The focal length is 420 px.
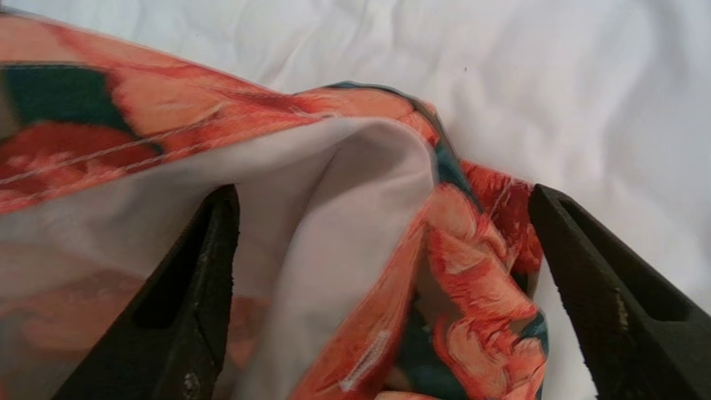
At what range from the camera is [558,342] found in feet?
0.54

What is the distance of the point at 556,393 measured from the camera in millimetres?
162

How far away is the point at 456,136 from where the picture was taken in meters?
0.18

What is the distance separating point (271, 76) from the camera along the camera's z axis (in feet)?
0.85

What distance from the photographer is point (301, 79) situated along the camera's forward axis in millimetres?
245

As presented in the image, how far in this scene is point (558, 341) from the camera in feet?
0.54

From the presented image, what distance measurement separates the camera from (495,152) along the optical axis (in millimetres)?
165
